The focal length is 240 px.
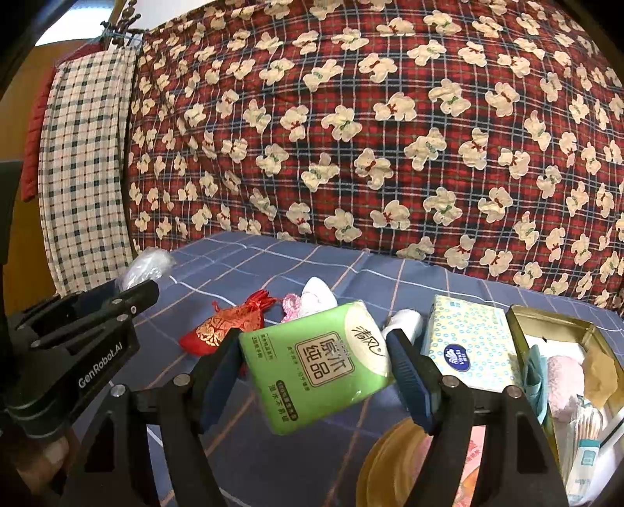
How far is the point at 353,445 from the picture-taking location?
138 mm

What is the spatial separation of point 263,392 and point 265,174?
1.542 ft

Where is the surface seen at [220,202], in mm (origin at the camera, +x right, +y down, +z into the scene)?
(-254, -176, 592)

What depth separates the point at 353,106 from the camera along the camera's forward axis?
14.08 inches

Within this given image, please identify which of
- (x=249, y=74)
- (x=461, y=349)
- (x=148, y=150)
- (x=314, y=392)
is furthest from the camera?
(x=148, y=150)

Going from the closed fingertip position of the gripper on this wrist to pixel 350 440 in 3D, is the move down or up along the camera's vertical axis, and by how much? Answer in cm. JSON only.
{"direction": "down", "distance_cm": 9.0}

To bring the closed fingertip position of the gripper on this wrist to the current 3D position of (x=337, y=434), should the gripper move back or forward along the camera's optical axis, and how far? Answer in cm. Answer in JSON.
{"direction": "forward", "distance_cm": 1.9}

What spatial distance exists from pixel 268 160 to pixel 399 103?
0.286 metres

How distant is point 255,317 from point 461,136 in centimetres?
42.8

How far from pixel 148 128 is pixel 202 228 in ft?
1.435

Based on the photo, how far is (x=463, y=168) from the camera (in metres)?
0.337

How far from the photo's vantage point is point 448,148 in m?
0.331

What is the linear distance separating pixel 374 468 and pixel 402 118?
1.497 feet

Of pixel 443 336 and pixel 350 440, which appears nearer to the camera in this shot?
pixel 350 440

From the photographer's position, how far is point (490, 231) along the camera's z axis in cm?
36.7

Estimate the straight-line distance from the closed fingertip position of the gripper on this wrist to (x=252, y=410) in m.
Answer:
0.098

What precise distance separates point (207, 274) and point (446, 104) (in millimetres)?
507

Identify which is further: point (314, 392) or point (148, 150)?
point (148, 150)

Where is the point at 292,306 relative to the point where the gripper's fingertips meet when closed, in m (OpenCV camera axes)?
(-0.025, 0.004, 0.126)

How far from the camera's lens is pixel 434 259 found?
1.445ft

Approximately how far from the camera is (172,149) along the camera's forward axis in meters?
0.587

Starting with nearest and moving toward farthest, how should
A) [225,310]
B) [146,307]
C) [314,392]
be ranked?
[314,392] → [146,307] → [225,310]

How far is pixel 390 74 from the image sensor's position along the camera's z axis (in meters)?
0.306

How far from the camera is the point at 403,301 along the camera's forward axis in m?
0.327

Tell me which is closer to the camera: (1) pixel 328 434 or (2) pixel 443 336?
(1) pixel 328 434

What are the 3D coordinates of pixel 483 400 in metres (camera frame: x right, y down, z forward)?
(0.062, 0.048, 0.062)

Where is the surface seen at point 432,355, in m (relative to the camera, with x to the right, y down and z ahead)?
(0.090, 0.067, 0.159)
